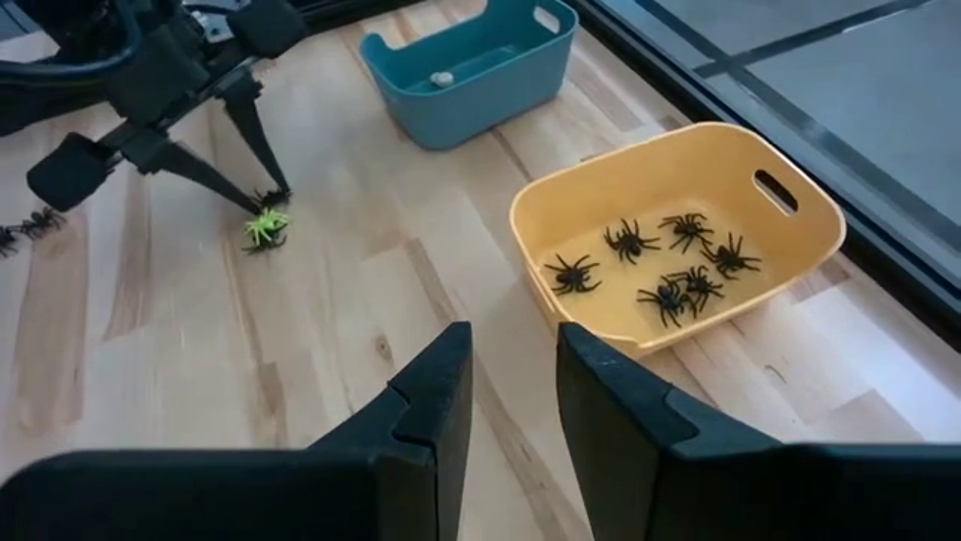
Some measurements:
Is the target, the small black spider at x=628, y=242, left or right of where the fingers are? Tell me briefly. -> Right, that's it.
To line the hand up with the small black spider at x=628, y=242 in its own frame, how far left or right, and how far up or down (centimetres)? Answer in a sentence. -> To center the small black spider at x=628, y=242 on the tool axis, the gripper moves 8.3 centimetres to the right and 3.8 centimetres down.
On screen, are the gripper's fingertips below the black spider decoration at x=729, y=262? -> Yes.
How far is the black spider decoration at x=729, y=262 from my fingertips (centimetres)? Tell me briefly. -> Around 23.0 centimetres, I'd say.
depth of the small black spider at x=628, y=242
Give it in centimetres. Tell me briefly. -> 30.5 centimetres, roughly.
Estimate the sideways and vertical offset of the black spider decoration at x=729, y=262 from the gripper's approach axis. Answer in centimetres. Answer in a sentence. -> The gripper should go 14.0 centimetres to the right and 4.4 centimetres down.
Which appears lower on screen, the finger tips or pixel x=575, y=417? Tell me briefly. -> Pixel x=575, y=417 is lower in the image.
